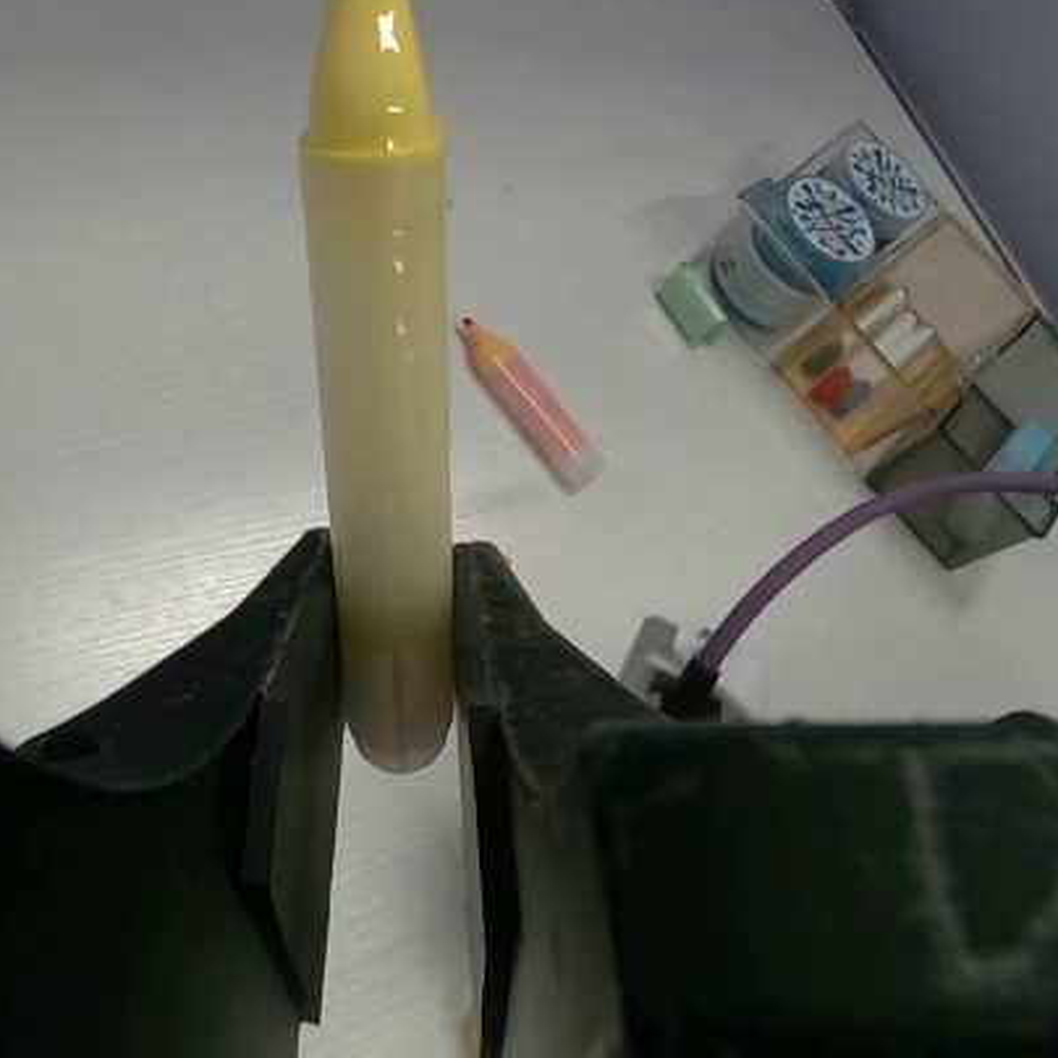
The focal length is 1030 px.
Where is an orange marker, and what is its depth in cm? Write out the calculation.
Position in the image: (525, 396)
Edges: (462, 320), (591, 481)
Size in the image = sqrt((591 - 462)^2 + (481 - 320)^2) = 206 px
Actual size ≈ 10.5 cm
Distance from the camera = focal length * actual size / size in the image = 1030 * 10.5 / 206 = 52.5 cm
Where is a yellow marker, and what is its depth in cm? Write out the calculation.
Position in the image: (373, 153)
Edges: (313, 308), (443, 304)
Size in the image = sqrt((443 - 313)^2 + (308 - 304)^2) = 130 px
Actual size ≈ 1.3 cm
Distance from the camera = focal length * actual size / size in the image = 1030 * 1.3 / 130 = 10.3 cm
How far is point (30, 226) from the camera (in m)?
0.460
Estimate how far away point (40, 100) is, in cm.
49.4
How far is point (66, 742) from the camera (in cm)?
7.6
